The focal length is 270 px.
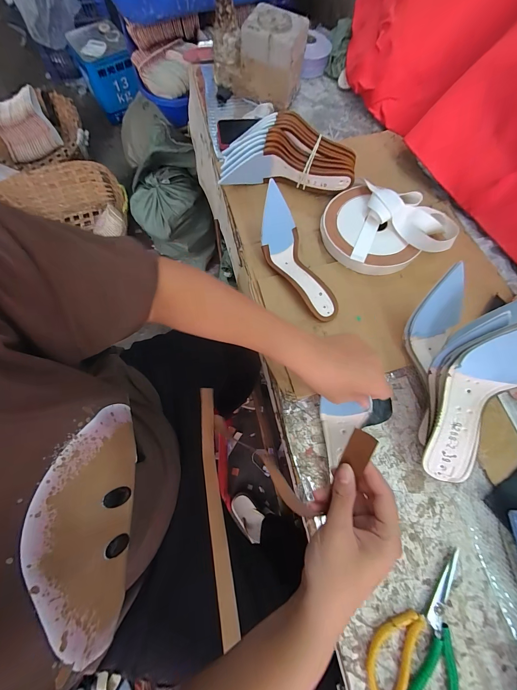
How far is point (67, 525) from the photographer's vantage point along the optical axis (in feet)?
0.696

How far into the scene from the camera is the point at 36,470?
20.3cm

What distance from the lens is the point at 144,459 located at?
1.286 ft

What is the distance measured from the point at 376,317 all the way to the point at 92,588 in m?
0.469

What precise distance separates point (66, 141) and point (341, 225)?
1.940 meters

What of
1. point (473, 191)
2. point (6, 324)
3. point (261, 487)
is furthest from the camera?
point (261, 487)

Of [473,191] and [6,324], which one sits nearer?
[6,324]

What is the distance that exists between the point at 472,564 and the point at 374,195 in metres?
0.585

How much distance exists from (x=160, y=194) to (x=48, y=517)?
1.095 metres

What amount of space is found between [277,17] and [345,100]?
0.210 metres

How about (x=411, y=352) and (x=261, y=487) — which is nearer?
(x=411, y=352)

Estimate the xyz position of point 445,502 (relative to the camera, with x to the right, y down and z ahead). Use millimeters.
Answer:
(271, 228, 394)

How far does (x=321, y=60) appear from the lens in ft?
2.104

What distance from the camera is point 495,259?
509 mm

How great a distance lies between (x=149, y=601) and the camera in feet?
1.329

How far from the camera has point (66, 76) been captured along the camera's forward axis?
5.801 feet

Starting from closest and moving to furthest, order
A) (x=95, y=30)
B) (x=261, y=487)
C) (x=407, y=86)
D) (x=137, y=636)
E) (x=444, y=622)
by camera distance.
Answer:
(x=444, y=622) < (x=137, y=636) < (x=407, y=86) < (x=261, y=487) < (x=95, y=30)

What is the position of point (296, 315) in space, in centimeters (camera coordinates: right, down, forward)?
(6.6, -5.2, 47.5)

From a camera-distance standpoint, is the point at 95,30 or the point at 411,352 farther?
the point at 95,30

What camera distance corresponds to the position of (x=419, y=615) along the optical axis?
0.345 meters

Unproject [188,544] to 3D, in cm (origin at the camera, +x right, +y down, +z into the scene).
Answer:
(-11.9, 33.7, 46.0)

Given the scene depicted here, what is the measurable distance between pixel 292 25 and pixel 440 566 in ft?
3.104

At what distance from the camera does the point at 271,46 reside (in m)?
0.538
